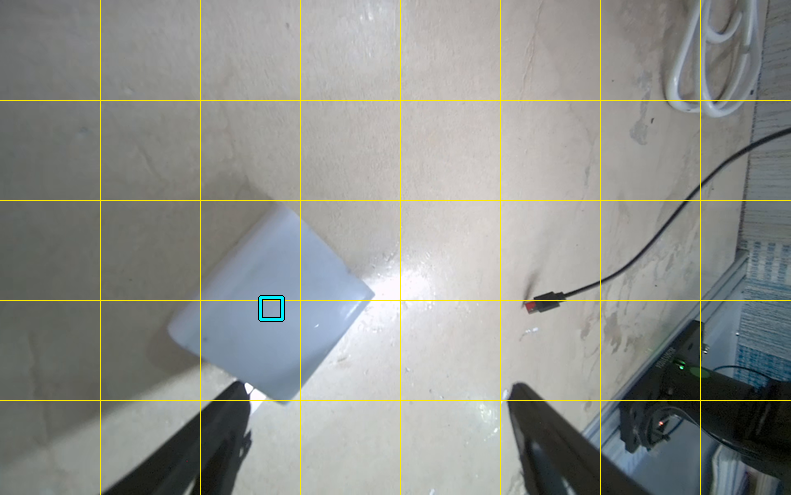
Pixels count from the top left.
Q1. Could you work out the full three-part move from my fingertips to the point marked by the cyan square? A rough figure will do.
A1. left: 4 cm; up: 3 cm; forward: 1 cm

